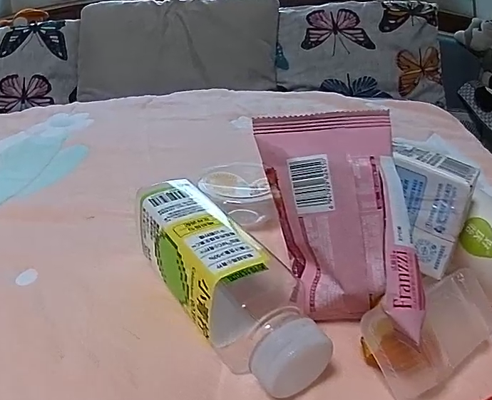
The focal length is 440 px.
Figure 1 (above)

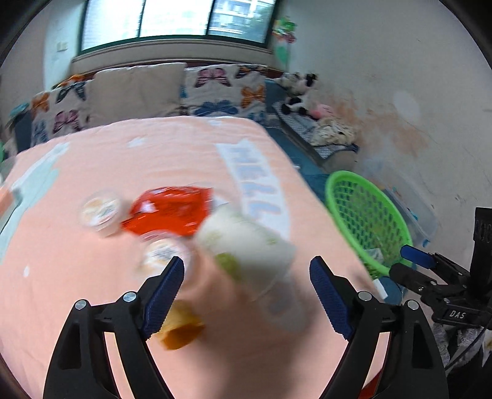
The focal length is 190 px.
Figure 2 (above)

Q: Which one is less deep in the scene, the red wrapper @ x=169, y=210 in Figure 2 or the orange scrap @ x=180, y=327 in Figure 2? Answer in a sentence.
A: The nearer to the camera, of the red wrapper @ x=169, y=210 in Figure 2 and the orange scrap @ x=180, y=327 in Figure 2, is the orange scrap.
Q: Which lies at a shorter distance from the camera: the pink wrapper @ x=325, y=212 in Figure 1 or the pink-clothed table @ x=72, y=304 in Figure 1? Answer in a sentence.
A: Between the pink wrapper @ x=325, y=212 in Figure 1 and the pink-clothed table @ x=72, y=304 in Figure 1, the one closer to the camera is the pink wrapper.
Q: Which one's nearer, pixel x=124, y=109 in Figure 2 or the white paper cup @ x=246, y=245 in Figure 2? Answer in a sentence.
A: Looking at pixel x=124, y=109 in Figure 2 and the white paper cup @ x=246, y=245 in Figure 2, the camera sits closer to the white paper cup @ x=246, y=245 in Figure 2.
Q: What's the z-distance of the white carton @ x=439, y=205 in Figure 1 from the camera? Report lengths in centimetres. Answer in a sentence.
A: Looking through the camera, the white carton @ x=439, y=205 in Figure 1 is about 23 centimeters away.
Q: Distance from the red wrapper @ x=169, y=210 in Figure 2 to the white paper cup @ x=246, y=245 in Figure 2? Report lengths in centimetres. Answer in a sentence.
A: The estimated distance from the red wrapper @ x=169, y=210 in Figure 2 to the white paper cup @ x=246, y=245 in Figure 2 is 11 centimeters.
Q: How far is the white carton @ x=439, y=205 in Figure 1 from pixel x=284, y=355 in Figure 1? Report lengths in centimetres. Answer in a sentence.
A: The white carton @ x=439, y=205 in Figure 1 and pixel x=284, y=355 in Figure 1 sit about 12 centimeters from each other.
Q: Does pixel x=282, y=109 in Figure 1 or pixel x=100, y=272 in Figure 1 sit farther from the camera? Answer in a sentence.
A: Between pixel x=282, y=109 in Figure 1 and pixel x=100, y=272 in Figure 1, the one lying at greater depth is pixel x=282, y=109 in Figure 1.
